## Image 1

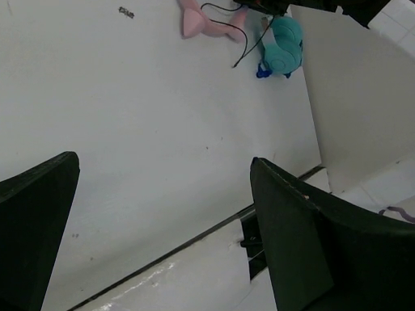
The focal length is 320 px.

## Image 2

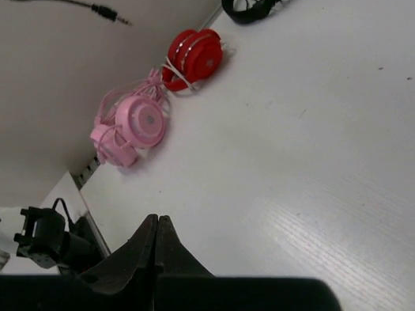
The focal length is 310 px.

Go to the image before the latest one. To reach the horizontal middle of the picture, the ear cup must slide left.
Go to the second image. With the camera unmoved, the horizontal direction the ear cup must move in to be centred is right.
